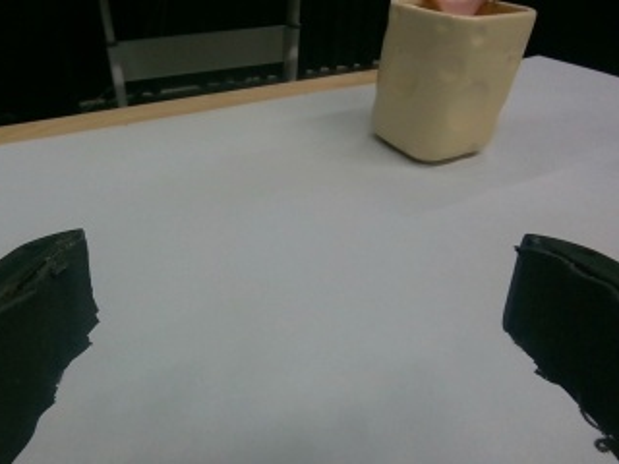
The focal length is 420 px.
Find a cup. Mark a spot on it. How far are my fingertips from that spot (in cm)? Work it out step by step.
Where the fingertips would meet: at (295, 260), depth ≈ 11.4 cm
Cup: at (449, 82), depth ≈ 29.9 cm
Forward = object depth - fingertip depth = 29.9 - 11.4 = 18.5 cm
Right of the fingertips ≈ 12.7 cm
Down from the fingertips ≈ -11.5 cm
Straight-line distance = sqrt(forward^2 + right^2 + down^2) = sqrt(18.5^2 + 12.7^2 + (-11.5)^2) = 25.2 cm
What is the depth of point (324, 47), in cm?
215.9
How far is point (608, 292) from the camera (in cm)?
6.5
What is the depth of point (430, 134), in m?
0.326
